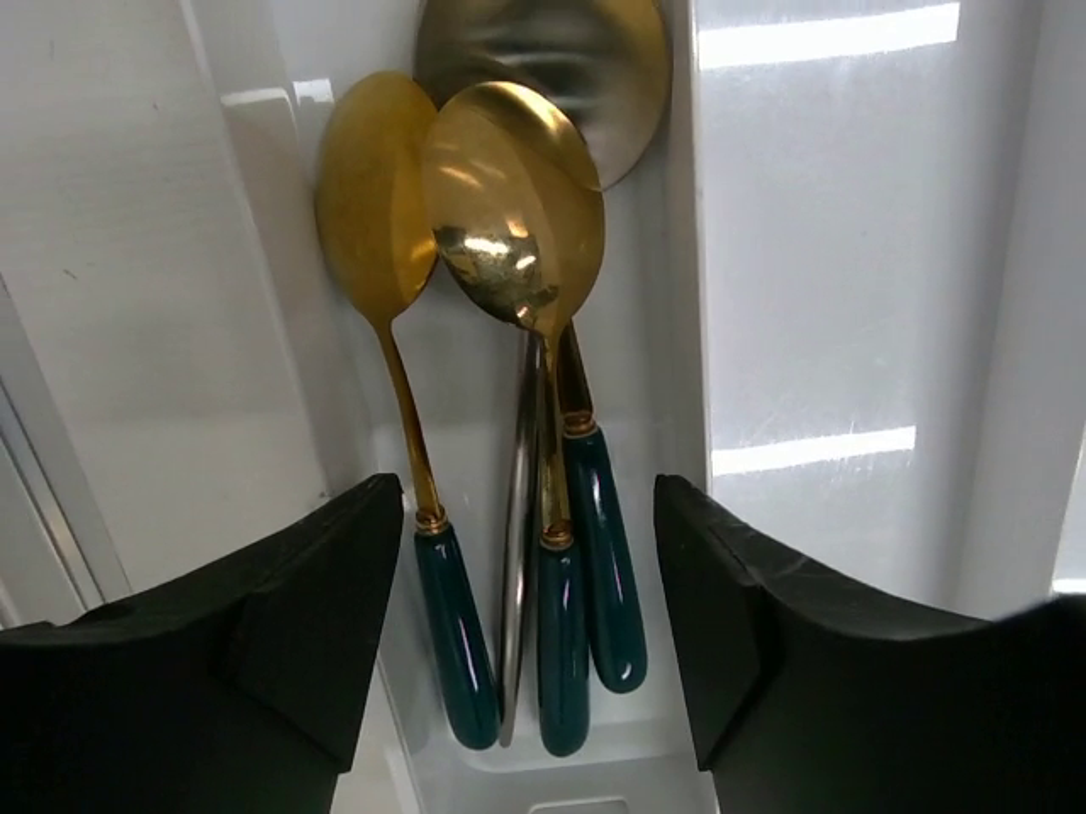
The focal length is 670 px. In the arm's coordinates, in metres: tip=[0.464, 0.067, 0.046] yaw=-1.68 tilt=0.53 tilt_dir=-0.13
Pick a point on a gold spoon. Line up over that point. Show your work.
Gold spoon: at (370, 212)
Spot straight below the gripper: (523, 462)
Gap right in the picture ≈ -0.028 m
Gap up in the picture ≈ 0.059 m
Picture right, in the arm's axes = (cos(yaw), sin(yaw)) = (cos(-1.68), sin(-1.68)) = (-0.109, -0.994)
Picture up, in the arm's axes = (-sin(yaw), cos(yaw)) = (0.994, -0.109)
Move = gap right × picture right + gap up × picture up = -0.028 × (-0.109, -0.994) + 0.059 × (0.994, -0.109) = (0.062, 0.021) m
Target = tip + move = (0.464, 0.067) + (0.062, 0.021) = (0.526, 0.088) m
Length of the move = √(0.062² + 0.021²) = 0.065 m
Lined up already (within 0.02 m)? 0.065 ≥ 0.02, so no
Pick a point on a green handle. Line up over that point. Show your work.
Green handle: at (469, 694)
Spot straight below the gripper: (523, 462)
Gap right in the picture ≈ -0.017 m
Gap up in the picture ≈ -0.069 m
Picture right, in the arm's axes = (cos(yaw), sin(yaw)) = (cos(-1.68), sin(-1.68)) = (-0.109, -0.994)
Picture up, in the arm's axes = (-sin(yaw), cos(yaw)) = (0.994, -0.109)
Move = gap right × picture right + gap up × picture up = -0.017 × (-0.109, -0.994) + (-0.069) × (0.994, -0.109) = (-0.067, 0.024) m
Target = tip + move = (0.464, 0.067) + (-0.067, 0.024) = (0.397, 0.091) m
Length of the move = √((-0.067)² + 0.024²) = 0.071 m
Lined up already (within 0.02 m)? 0.071 ≥ 0.02, so no
